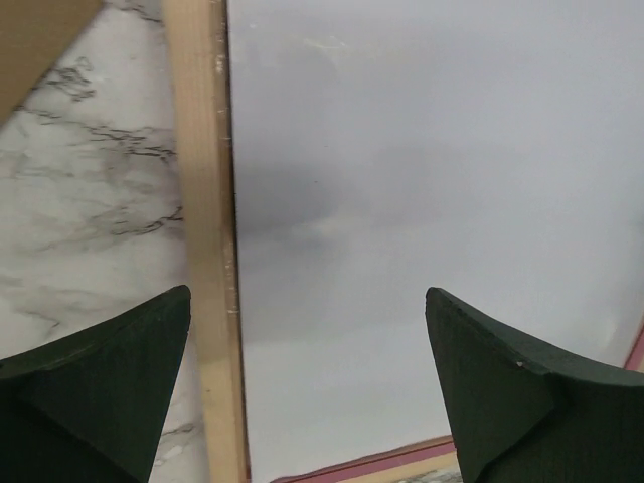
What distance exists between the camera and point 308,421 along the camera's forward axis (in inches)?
9.88

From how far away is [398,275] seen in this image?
223 mm

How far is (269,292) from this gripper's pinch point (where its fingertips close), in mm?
59

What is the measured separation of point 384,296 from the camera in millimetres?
226

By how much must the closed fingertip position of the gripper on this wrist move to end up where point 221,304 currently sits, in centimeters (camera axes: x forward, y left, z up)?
(3.1, 4.1, -0.8)

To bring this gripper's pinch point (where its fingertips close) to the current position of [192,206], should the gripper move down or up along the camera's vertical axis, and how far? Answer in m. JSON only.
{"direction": "up", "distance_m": 0.034}

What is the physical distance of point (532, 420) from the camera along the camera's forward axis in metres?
0.073

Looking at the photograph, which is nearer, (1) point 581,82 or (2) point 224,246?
(2) point 224,246

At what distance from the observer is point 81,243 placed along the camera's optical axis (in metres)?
0.167

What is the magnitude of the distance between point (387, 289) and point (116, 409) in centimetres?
15.6

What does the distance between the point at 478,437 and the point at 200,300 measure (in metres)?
0.124

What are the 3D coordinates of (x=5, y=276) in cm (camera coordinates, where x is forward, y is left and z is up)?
(16.4, 13.4, -1.3)

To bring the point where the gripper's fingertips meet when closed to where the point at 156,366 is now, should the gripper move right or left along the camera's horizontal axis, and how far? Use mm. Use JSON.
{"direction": "left", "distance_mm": 44}

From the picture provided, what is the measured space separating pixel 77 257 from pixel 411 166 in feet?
0.520

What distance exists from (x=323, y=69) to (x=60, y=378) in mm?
144

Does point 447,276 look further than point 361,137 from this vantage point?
Yes

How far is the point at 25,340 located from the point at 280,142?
0.481ft

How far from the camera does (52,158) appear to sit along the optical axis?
0.496ft

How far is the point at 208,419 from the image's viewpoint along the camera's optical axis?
20.5 cm

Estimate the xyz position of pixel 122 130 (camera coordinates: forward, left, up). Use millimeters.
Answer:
(154, 80, 46)

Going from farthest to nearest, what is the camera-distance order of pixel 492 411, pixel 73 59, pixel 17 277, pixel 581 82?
pixel 581 82 > pixel 17 277 > pixel 73 59 > pixel 492 411

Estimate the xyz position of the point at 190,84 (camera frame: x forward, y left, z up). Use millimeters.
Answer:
(137, 47, 57)

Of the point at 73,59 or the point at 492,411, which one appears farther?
the point at 73,59

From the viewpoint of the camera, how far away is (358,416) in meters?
0.263

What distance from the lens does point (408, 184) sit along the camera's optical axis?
20.0 centimetres

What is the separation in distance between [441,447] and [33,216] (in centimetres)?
29.7

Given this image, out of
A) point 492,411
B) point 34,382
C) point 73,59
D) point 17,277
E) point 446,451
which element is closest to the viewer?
point 34,382
